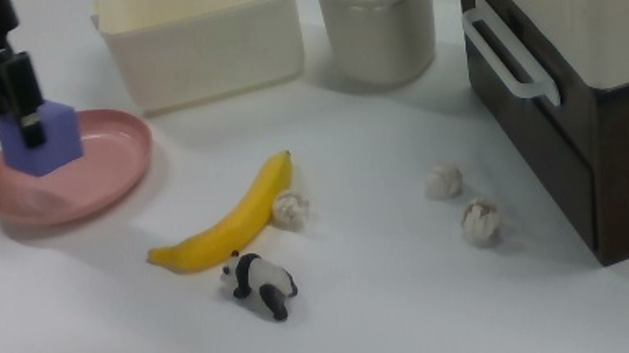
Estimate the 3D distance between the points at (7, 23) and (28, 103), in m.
0.09
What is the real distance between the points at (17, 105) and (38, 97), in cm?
2.2
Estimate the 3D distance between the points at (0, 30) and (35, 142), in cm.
12.4
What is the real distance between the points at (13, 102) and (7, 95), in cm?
1.7
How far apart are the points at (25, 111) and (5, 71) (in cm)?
5.4
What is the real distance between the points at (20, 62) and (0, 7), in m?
0.07
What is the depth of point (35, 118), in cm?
104.2
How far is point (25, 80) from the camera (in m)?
1.01
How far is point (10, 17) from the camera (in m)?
1.04
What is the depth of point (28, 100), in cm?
102.1
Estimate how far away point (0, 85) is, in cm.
103.0
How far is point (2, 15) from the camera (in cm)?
102.7
